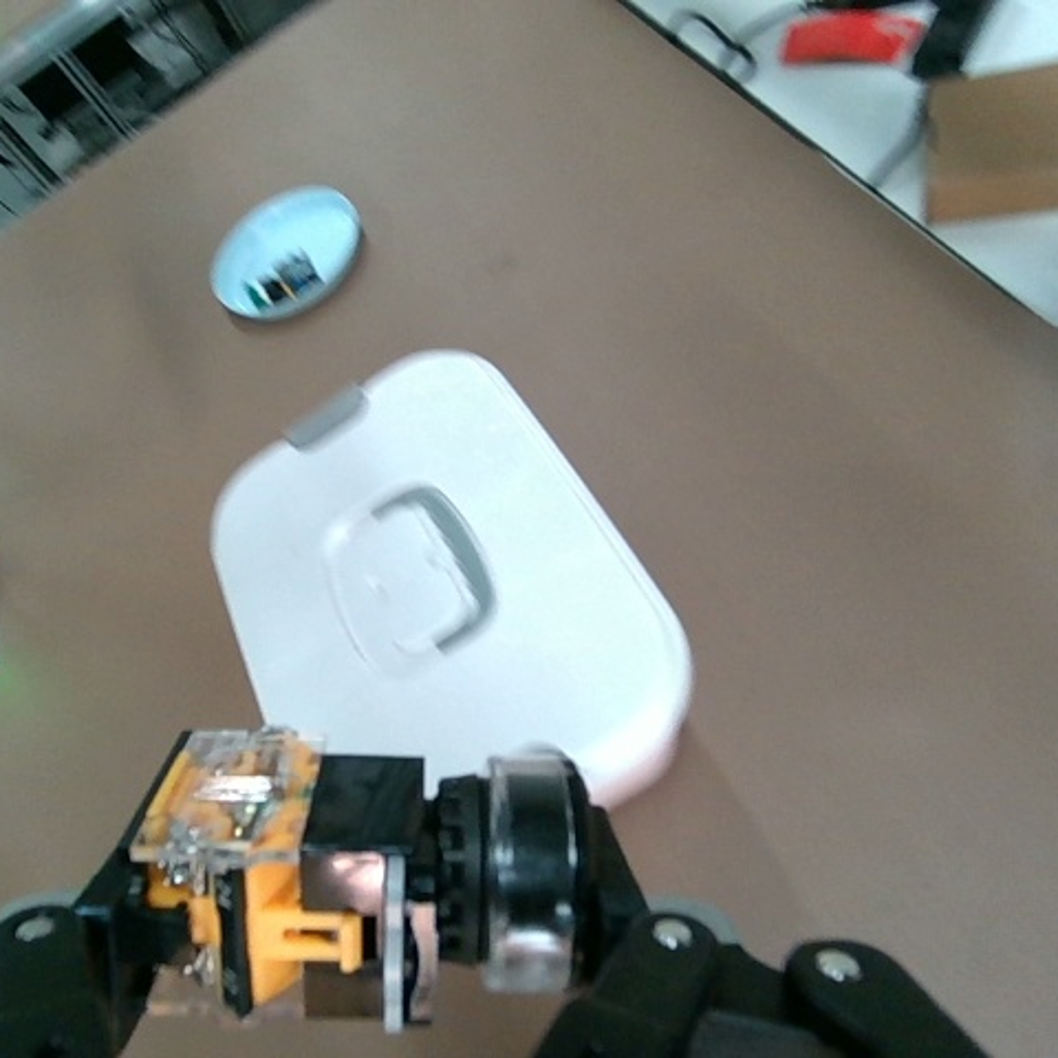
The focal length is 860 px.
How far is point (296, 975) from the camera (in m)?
0.12
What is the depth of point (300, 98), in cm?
115.6
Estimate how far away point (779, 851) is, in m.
0.52
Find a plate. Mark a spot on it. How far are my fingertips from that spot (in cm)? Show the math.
Where the fingertips would meet: pixel (383, 843), depth ≈ 16.4 cm
Plate: pixel (285, 258), depth ≈ 96.5 cm
Forward = object depth - fingertip depth = 96.5 - 16.4 = 80.1 cm
Right of the fingertips ≈ -16.4 cm
Down from the fingertips ≈ -37.0 cm
Straight-line distance = √(forward² + right² + down²) = √(80.1² + (-16.4)² + (-37.0)²) = 89.7 cm
